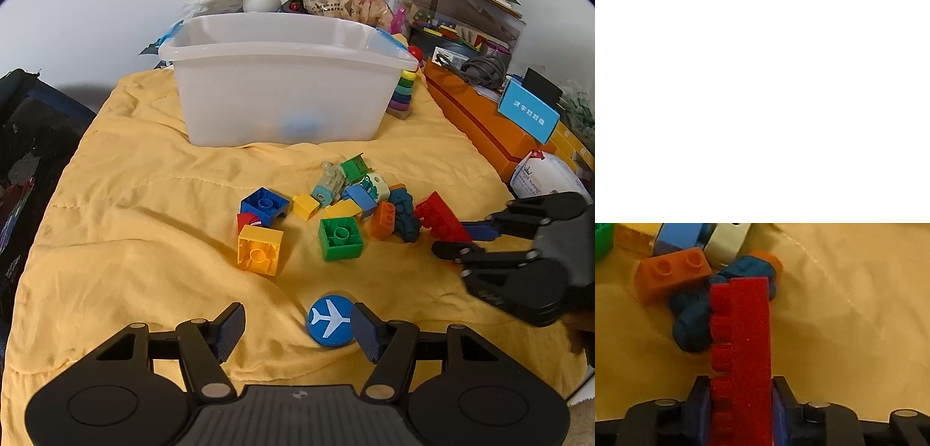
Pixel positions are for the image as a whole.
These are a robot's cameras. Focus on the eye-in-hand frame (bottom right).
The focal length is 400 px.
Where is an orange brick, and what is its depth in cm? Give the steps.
Position in the image: (670, 274)
Endpoints: (635, 290), (704, 254)
Size in pixels = √((704 − 635)² + (290 − 254)²) = 78 px
Real size ≈ 3.5 cm
Distance from the camera = focal length × real size ÷ size in pixels = 400 × 3.5 ÷ 78 = 17.9 cm
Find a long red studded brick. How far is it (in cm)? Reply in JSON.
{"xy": [742, 373], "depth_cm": 12.6}
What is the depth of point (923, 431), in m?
0.08
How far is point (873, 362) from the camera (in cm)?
19.7
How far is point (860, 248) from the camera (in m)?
0.25
